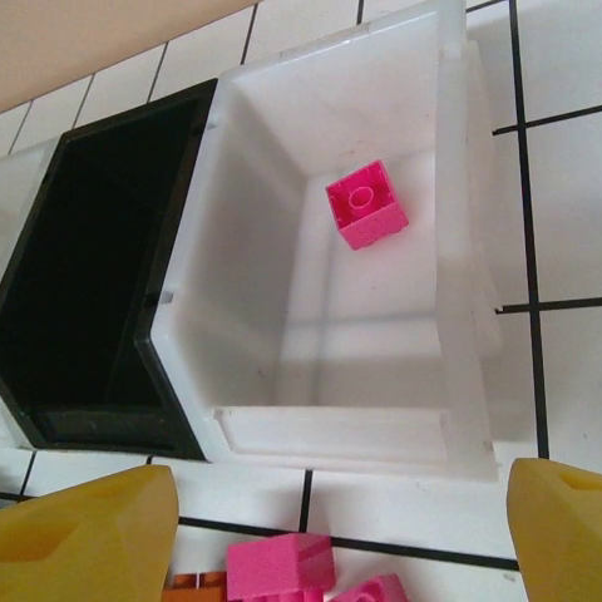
Input: Measuring sideways from the black container seen at (x=65, y=351), which edge of the frame, left or right, could a ruler reach in the shortest distance?
Output: left
Input: Sorting the image centre and the black container seen at (x=65, y=351) by x ascending, which comes first, the object or the centre?
Output: the object
